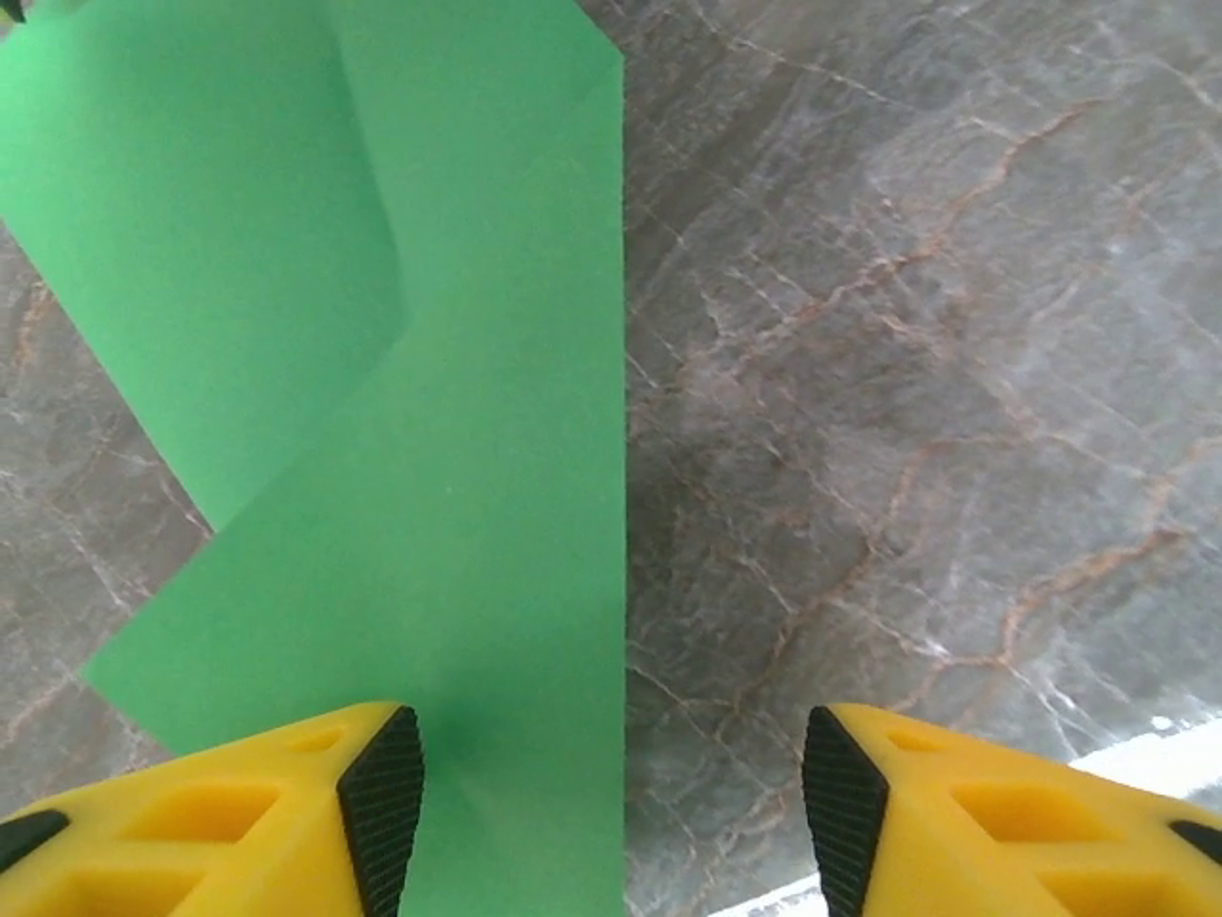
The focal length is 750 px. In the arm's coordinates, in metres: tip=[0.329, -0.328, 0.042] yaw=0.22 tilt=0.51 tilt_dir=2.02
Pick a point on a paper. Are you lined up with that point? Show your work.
Paper: at (440, 495)
Where the gripper would land: (635, 682)
Offset right in the picture: about -0.032 m
Offset up in the picture: about 0.031 m
Picture right, in the arm's axes = (cos(yaw), sin(yaw)) = (cos(0.22), sin(0.22)) = (0.976, 0.218)
Picture up, in the arm's axes = (-sin(yaw), cos(yaw)) = (-0.218, 0.976)
Move = offset right * picture right + offset up * picture up = -0.032 * (0.976, 0.218) + 0.031 * (-0.218, 0.976) = (-0.038, 0.023) m
New position = tip + move = (0.329, -0.328) + (-0.038, 0.023) = (0.291, -0.305) m
Length of the move = sqrt((-0.038)^2 + 0.023^2) = 0.044 m
Lined up (within 0.02 m)? 0.044 >= 0.02, so no
